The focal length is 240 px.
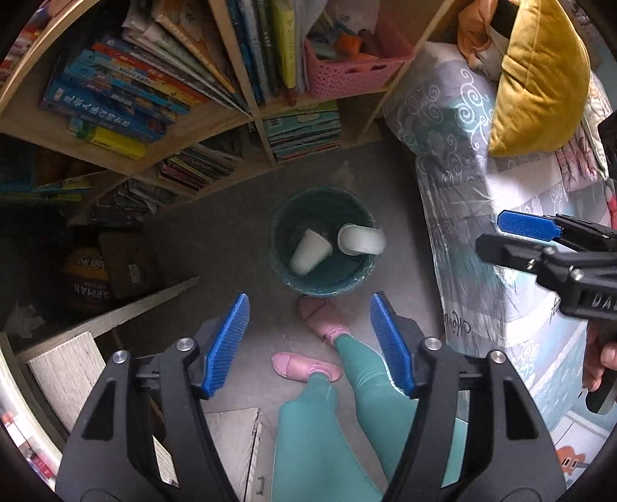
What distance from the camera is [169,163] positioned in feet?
1.586

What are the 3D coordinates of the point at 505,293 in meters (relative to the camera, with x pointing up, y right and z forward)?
(-0.108, 0.424, 0.379)

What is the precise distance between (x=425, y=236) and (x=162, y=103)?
0.889 meters

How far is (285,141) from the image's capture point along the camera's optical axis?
0.611 m

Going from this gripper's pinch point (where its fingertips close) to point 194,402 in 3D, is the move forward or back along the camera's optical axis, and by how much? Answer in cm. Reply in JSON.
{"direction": "back", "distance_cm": 7.4}

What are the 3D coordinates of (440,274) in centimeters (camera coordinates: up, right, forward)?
(-9.2, 39.8, 64.1)

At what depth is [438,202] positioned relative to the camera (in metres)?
0.559

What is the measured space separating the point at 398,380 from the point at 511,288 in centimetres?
50.0

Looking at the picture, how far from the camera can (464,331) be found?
0.553 m

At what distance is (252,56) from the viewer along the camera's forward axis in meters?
0.236

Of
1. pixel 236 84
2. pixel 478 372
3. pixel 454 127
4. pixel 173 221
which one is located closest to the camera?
pixel 478 372

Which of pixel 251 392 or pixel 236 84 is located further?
pixel 251 392

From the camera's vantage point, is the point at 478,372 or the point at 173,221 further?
the point at 173,221

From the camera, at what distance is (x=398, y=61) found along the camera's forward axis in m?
0.300

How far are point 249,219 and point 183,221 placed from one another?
0.252m

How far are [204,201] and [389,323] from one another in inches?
32.16

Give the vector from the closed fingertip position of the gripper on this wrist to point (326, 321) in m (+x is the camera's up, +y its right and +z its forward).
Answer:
(-0.219, 0.054, 0.625)

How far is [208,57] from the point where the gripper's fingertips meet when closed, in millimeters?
286

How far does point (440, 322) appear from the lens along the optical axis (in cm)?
83.2

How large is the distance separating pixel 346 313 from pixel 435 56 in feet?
2.654

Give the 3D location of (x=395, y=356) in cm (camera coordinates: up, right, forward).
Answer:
(-4.4, 3.3, 8.1)

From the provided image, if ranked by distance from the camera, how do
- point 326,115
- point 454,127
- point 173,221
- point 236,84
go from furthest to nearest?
point 173,221, point 326,115, point 454,127, point 236,84

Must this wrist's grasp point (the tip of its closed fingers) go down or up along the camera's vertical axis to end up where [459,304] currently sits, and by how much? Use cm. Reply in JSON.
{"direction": "down", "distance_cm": 13.6}

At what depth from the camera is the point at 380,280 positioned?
0.809 meters

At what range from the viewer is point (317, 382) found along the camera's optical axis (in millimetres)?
634

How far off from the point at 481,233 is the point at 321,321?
55.1cm

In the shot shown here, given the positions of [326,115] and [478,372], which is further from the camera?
[326,115]
